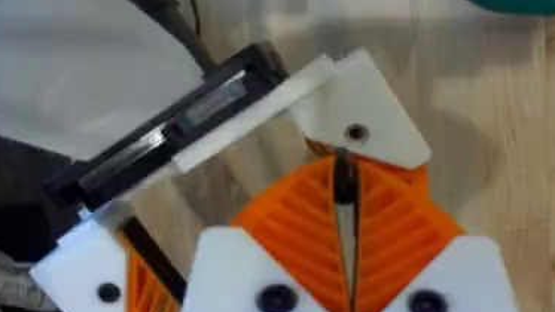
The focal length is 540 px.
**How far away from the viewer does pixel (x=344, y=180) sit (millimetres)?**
182 mm

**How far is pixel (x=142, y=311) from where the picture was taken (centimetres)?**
25.8 cm

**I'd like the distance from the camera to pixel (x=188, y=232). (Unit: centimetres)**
43.9 cm

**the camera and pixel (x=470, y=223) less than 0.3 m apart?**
nope

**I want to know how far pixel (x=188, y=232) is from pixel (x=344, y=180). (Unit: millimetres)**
278 mm

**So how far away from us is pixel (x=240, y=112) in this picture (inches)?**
8.5 in

